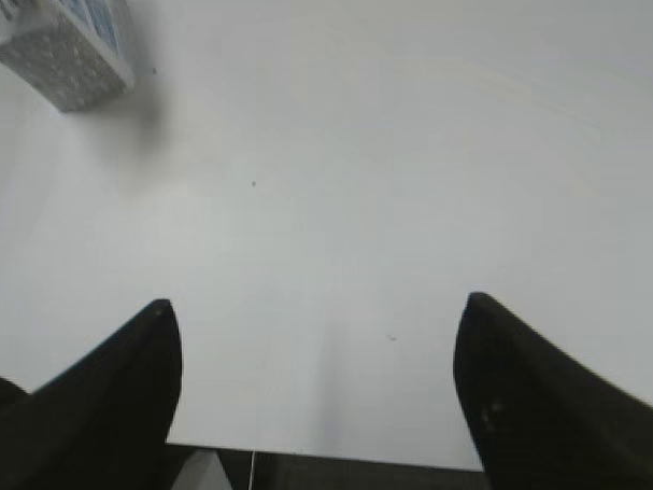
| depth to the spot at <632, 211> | 268 mm |
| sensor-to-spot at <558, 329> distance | 264 mm |
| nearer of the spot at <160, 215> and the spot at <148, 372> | the spot at <148, 372> |
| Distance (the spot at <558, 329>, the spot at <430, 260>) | 71 mm |
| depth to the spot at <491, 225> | 270 mm |
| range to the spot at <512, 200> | 271 mm |
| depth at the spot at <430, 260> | 270 mm |
